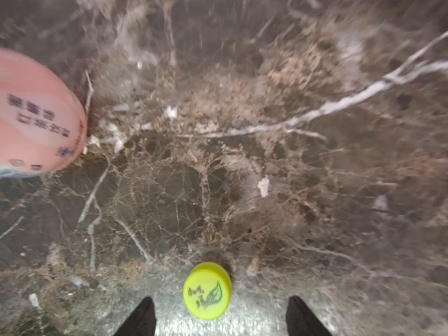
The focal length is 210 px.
(1) what is distance of the yellow-green cap to the camera
Answer in cm.
Solution: Approximately 13 centimetres.
(2) What's the depth of the bottle at column 2, row 117 in this frame in cm?
Solution: Approximately 10 centimetres.
(3) Judging by the image, how wide do you think the yellow-green cap is in cm?
Solution: Approximately 3 centimetres.
